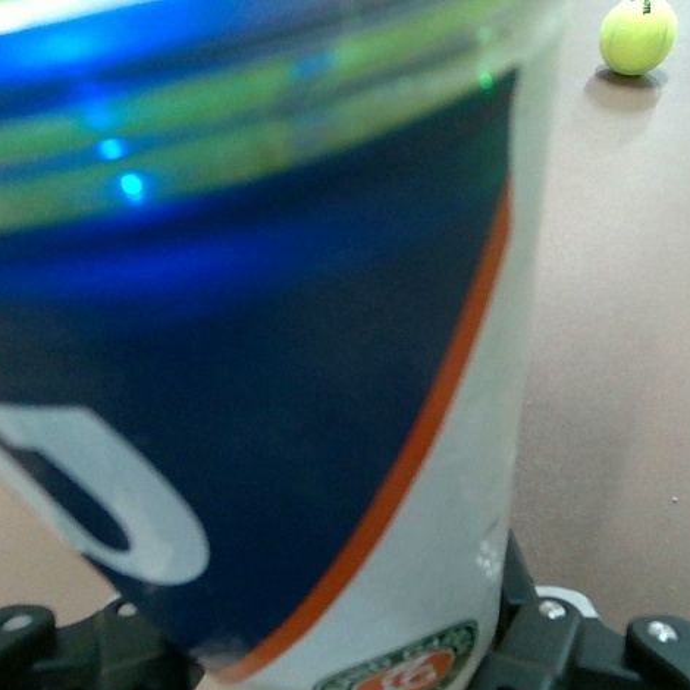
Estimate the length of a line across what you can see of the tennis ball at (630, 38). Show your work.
Actual size: about 6.4 cm
Edges: (601, 38), (674, 38)
Size in the image = 674 - 601 = 73 px
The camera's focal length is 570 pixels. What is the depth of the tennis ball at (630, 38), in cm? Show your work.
Distance = focal length * actual size / size in the image = 570 * 6.4 / 73 = 50.0 cm
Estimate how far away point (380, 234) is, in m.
0.055
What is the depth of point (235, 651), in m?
0.090
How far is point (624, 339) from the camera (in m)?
0.302
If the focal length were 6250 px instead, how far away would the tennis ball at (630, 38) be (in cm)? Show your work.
Distance = focal length * actual size / size in the image = 6250 * 6.4 / 73 = 547.9 cm
